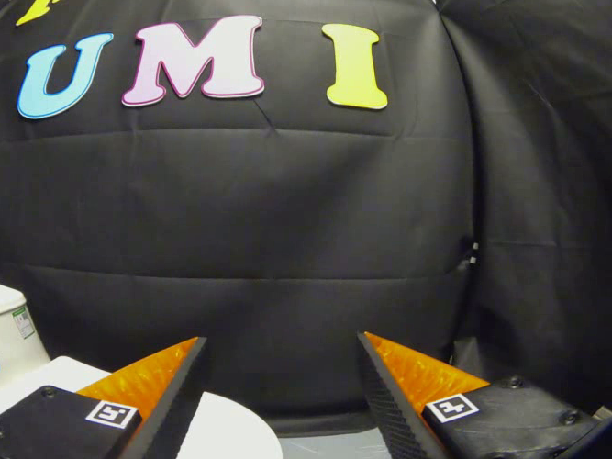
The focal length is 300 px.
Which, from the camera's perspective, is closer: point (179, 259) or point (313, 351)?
point (179, 259)

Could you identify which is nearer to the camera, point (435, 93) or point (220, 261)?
point (220, 261)

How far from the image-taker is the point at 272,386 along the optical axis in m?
0.696

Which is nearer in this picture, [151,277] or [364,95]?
[151,277]

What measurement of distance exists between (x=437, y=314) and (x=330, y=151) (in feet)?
1.945

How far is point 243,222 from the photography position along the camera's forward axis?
0.667 metres

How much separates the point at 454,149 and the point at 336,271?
0.503 meters

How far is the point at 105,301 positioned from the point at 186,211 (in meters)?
0.338

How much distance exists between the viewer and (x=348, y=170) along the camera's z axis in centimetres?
70.7

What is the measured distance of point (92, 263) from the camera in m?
0.594

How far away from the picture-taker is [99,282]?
0.598 meters

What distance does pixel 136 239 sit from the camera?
2.034 feet

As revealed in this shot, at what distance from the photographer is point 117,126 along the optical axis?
60.3 cm

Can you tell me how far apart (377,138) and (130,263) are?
0.700m

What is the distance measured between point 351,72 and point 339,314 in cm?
71.8

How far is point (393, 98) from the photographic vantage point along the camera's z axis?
2.354 feet

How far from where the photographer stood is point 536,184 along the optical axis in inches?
21.89

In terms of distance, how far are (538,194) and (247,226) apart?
701 mm

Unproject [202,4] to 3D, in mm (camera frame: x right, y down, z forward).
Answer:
(-293, -772, 610)

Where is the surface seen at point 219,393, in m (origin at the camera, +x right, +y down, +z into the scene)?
(-0.218, 0.508, 0.670)

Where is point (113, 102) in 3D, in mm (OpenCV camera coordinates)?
(-493, -375, 595)
